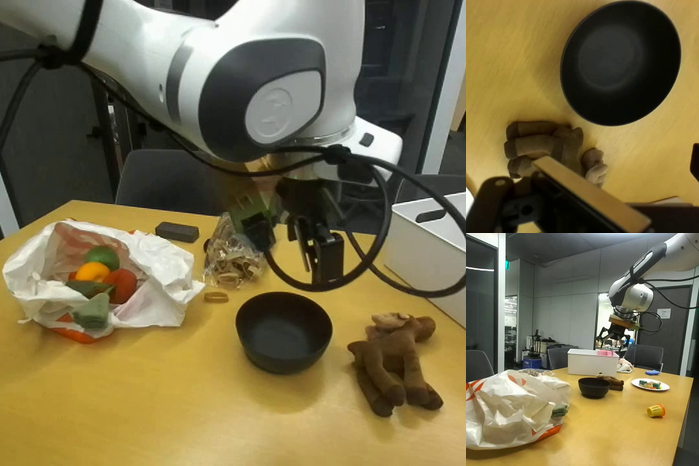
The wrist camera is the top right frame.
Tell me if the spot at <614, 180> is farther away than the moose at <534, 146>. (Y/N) Y.
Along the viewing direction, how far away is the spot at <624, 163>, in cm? Approximately 49.8 centimeters.
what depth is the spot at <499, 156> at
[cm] Approximately 41.5 centimeters.
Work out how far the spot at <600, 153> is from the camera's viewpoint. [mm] Approximately 456 millimeters.
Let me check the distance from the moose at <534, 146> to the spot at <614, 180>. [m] Approximately 0.230 meters.
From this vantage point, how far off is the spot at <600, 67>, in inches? Approximately 14.8 inches.
